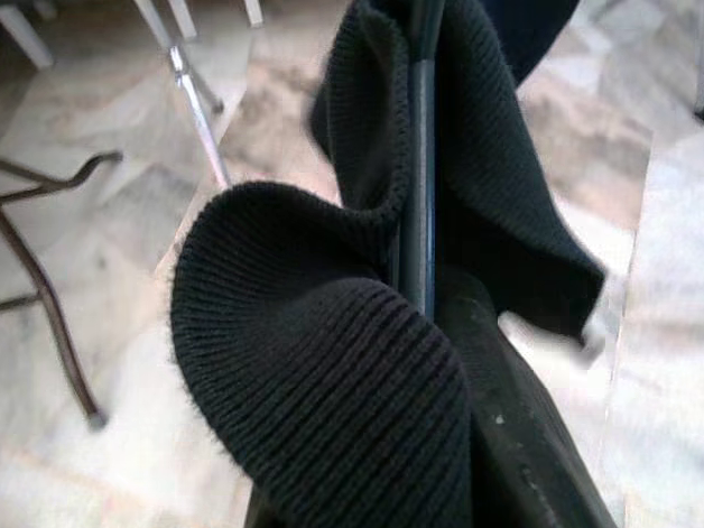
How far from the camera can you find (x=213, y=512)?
0.695 metres

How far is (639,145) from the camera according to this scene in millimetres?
994

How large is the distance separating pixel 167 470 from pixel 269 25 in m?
1.142

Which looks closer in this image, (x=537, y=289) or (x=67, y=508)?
(x=537, y=289)

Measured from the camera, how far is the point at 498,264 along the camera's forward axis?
101 millimetres

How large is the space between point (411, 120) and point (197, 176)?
3.249 feet

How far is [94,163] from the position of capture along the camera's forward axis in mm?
904

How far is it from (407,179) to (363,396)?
3.8 centimetres

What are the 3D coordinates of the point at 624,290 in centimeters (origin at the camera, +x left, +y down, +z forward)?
(-50.8, 5.0, 83.8)

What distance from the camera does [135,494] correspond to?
2.329 ft

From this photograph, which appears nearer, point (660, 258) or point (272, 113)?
point (660, 258)

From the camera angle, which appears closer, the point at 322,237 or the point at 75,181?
the point at 322,237

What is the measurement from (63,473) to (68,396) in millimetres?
122

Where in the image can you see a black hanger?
(418, 184)

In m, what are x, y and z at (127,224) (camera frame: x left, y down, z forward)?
(0.460, -0.081, 0.943)

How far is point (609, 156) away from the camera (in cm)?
98.2

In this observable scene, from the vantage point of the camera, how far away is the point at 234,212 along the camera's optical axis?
0.210ft

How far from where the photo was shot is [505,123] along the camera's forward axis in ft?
0.302
